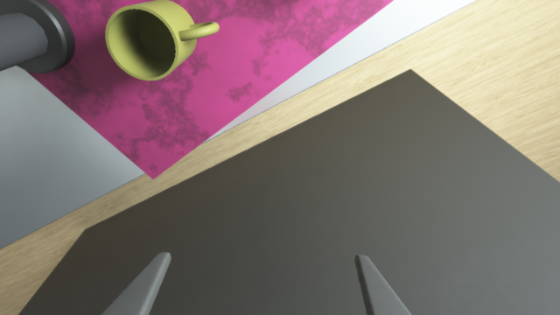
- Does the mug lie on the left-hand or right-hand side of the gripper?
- That's left.
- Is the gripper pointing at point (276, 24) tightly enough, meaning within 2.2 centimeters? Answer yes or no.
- No.
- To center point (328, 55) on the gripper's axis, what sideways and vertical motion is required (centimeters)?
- Move 6.2 centimeters right and 1.6 centimeters up to align with point (328, 55).
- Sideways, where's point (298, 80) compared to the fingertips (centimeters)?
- From here, 2.6 centimeters right.
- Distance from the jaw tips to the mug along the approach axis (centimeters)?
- Approx. 30.2 centimeters.
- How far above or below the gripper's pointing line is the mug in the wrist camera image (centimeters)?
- The mug is 3.5 centimeters up.
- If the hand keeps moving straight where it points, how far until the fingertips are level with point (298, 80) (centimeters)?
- Estimated 30.7 centimeters.
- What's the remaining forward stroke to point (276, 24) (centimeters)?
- Something like 30.7 centimeters.
